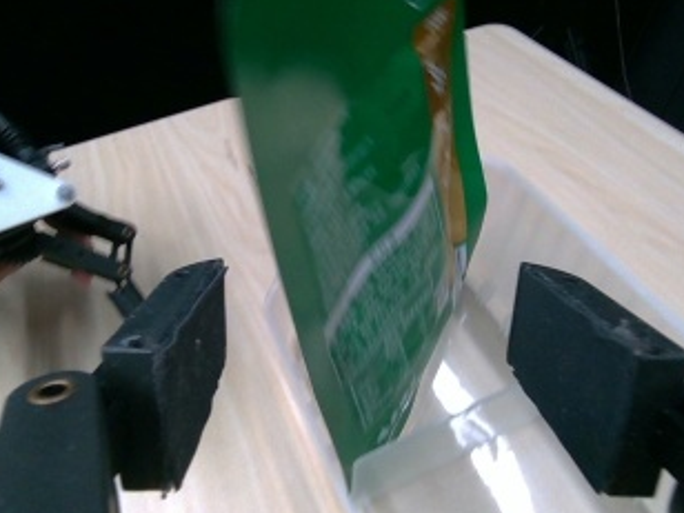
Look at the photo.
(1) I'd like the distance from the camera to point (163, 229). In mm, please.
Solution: 368 millimetres.
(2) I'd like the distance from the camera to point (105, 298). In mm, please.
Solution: 326 millimetres.
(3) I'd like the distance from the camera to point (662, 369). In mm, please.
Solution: 68 millimetres.
